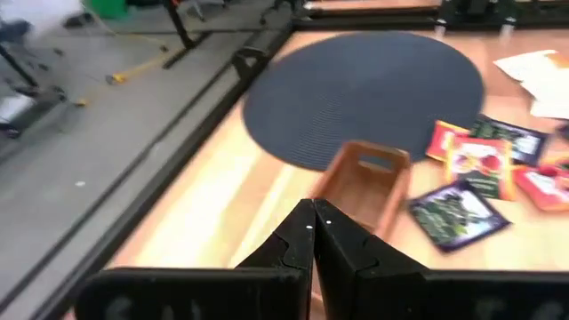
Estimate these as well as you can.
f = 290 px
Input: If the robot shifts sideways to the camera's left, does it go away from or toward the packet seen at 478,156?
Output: Away from.
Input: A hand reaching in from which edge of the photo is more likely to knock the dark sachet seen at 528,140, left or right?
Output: Right.
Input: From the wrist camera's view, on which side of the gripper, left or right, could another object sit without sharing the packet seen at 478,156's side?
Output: Left.
